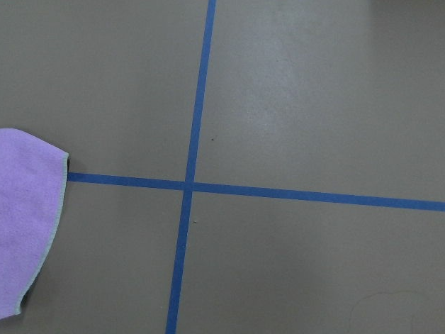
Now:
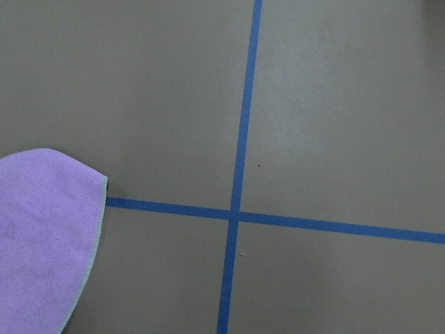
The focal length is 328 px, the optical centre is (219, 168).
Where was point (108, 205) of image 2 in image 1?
[69, 179]
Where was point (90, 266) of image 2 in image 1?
[52, 236]
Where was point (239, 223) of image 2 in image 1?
[193, 192]
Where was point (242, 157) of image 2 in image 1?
[197, 132]
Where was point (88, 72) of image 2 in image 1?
[50, 56]
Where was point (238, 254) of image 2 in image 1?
[192, 221]
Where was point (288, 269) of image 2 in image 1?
[238, 233]
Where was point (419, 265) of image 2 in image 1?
[359, 226]
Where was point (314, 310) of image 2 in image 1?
[262, 269]
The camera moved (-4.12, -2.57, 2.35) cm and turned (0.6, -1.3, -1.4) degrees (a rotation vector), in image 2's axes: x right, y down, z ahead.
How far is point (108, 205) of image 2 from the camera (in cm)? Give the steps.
Same point in image 1: (69, 179)
Lens distortion: small
Without the rotation = (69, 179) rotated by (-0.6, 1.3, 1.4) degrees = (78, 179)
Parallax in x = 78 - 108 = -30 px
Pixels from centre = 78 - 219 = -141 px
Depth = (focal length * move right - pixels from centre * move ahead) / parallax = (328 * (-4.12) - (-141) * 2.35) / (-30) = (-1351.36 - (-331.35)) / (-30) = -1020.01 / (-30) = 34.0 cm
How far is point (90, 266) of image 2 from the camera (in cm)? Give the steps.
Same point in image 1: (52, 236)
Lens distortion: small
Without the rotation = (52, 236) rotated by (-0.6, 1.3, 1.4) degrees = (59, 235)
Parallax in x = 59 - 90 = -31 px
Pixels from centre = 59 - 219 = -160 px
Depth = (focal length * move right - pixels from centre * move ahead) / parallax = (328 * (-4.12) - (-160) * 2.35) / (-31) = (-1351.36 - (-376)) / (-31) = -975.36 / (-31) = 31.5 cm
